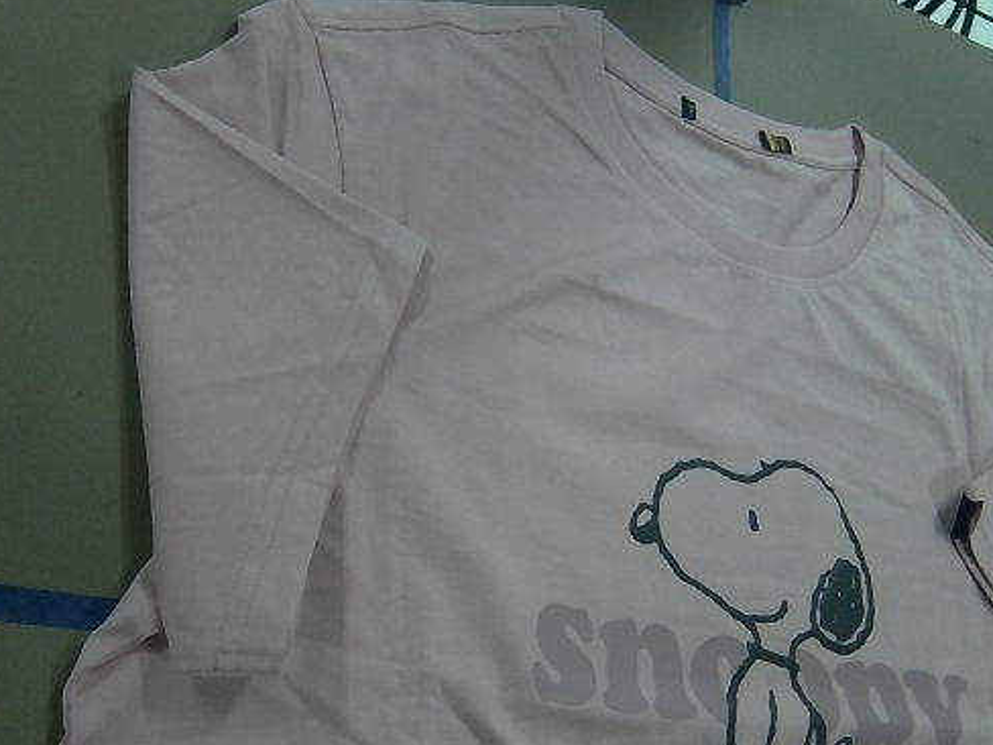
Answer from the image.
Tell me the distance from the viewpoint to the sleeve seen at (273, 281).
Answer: Depth: 32.8 centimetres.
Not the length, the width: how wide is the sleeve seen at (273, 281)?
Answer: I'd put it at 9.1 centimetres.
